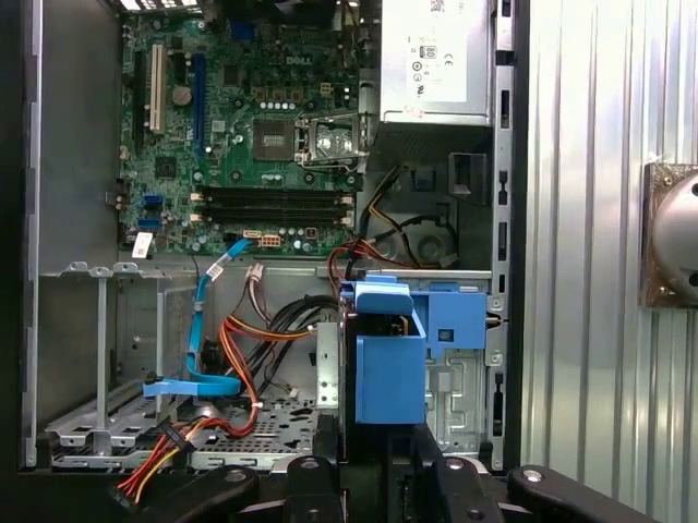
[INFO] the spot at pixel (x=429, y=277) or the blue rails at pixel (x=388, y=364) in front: blue rails at pixel (x=388, y=364)
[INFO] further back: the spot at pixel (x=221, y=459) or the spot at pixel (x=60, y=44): spot at pixel (x=60, y=44)
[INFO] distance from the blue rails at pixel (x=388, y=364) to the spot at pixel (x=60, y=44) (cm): 40
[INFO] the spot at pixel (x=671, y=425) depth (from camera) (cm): 48
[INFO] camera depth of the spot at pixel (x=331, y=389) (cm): 30
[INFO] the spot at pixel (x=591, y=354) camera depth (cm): 47
